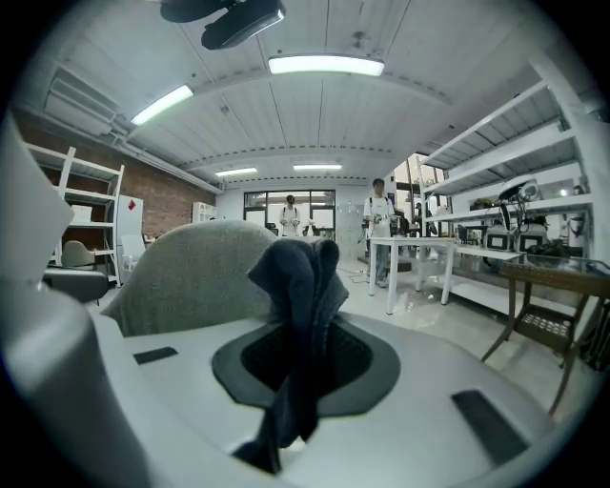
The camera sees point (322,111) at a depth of 6 ft.
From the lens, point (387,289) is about 6 ft away.
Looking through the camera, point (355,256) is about 16 ft away.
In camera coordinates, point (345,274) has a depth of 10 ft.
